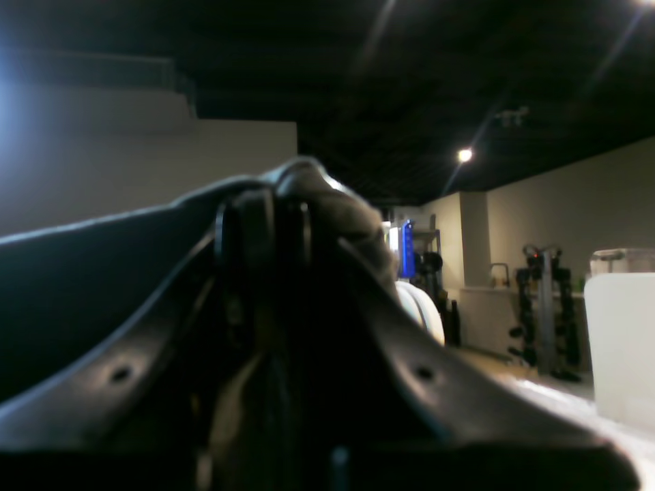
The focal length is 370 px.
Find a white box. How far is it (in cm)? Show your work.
Location: (647, 348)
Endpoints: (648, 273), (648, 431)
Size in pixels = 431 - 273 = 158 px
Physical size ≈ 45.7 cm
Distance from the camera = focal length * physical size / size in pixels = 370 * 45.7 / 158 = 107.0 cm
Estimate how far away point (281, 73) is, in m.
3.543
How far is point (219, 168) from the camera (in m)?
4.046
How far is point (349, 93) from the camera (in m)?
3.812
